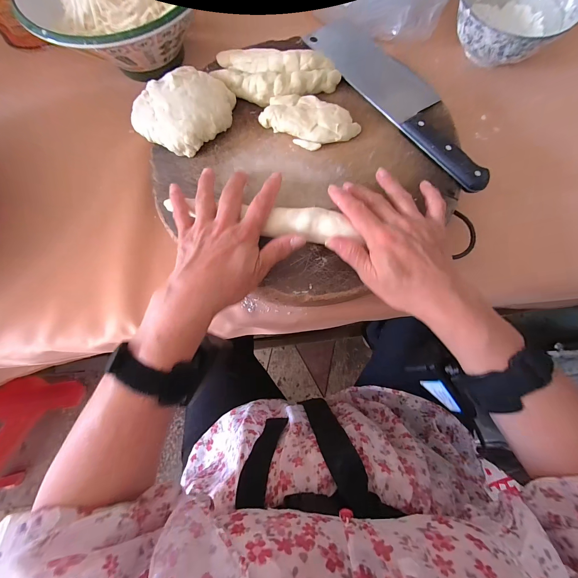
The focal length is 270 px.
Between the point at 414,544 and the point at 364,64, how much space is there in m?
0.478

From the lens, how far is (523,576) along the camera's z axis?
16.4 cm

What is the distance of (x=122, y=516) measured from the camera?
18.2cm

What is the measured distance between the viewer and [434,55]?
1.313ft

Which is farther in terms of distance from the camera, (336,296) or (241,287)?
(336,296)

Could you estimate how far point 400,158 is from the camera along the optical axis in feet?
1.008

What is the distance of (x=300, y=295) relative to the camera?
0.889ft

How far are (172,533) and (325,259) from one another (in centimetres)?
24.4

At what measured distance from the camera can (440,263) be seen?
0.759 ft

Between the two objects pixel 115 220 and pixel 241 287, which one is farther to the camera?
pixel 115 220

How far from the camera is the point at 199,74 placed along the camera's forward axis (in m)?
0.310

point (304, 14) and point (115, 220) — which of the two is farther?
point (304, 14)

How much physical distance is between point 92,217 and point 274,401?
1.185 ft

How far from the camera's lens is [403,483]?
248mm

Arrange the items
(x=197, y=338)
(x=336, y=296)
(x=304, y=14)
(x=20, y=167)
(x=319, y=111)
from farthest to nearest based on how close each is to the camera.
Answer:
1. (x=304, y=14)
2. (x=20, y=167)
3. (x=319, y=111)
4. (x=336, y=296)
5. (x=197, y=338)

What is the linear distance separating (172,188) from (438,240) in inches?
10.29

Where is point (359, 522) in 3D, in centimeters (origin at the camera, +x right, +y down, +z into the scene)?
(5.0, 16.6, 19.0)

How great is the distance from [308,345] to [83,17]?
90.3 cm

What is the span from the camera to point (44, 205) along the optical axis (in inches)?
13.23

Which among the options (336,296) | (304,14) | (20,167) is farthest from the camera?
(304,14)

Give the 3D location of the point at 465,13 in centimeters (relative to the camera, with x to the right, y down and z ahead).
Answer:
(22.7, -35.4, 34.4)

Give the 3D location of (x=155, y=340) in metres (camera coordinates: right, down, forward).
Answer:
(-0.101, 0.039, 0.203)

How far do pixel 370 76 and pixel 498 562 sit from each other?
0.467 metres
